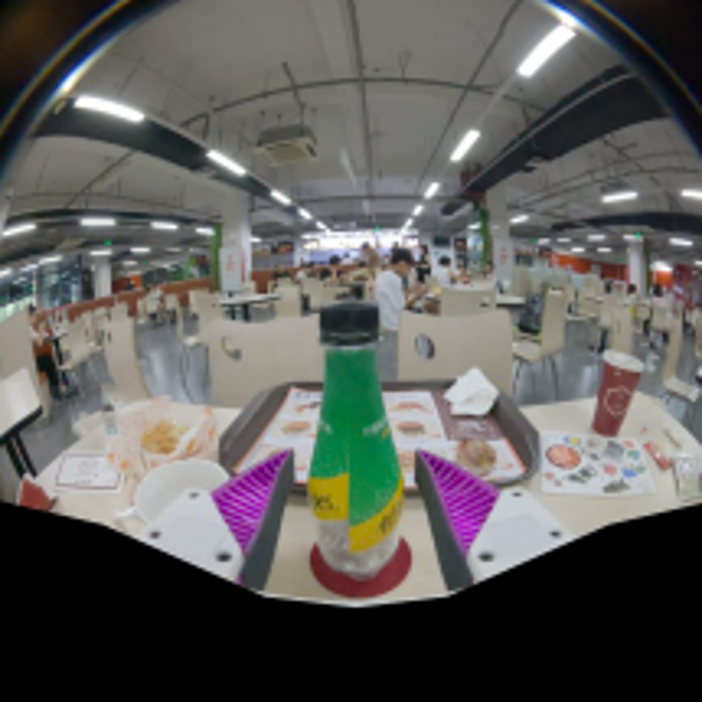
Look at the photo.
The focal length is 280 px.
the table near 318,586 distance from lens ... 0.17 m
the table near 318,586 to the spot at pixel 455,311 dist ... 1.63 m
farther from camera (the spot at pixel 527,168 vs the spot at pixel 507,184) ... the spot at pixel 507,184
